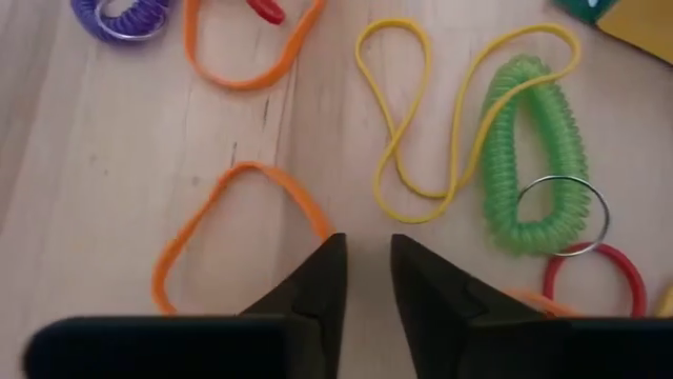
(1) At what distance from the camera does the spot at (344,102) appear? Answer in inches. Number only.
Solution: 4.7
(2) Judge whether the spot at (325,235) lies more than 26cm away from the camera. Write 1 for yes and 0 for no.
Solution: 0
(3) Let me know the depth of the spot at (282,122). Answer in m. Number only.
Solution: 0.121
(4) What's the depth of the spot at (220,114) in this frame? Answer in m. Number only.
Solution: 0.125
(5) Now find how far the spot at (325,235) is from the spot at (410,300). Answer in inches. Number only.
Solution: 1.4
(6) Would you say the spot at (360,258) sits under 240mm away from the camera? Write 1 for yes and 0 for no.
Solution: 1
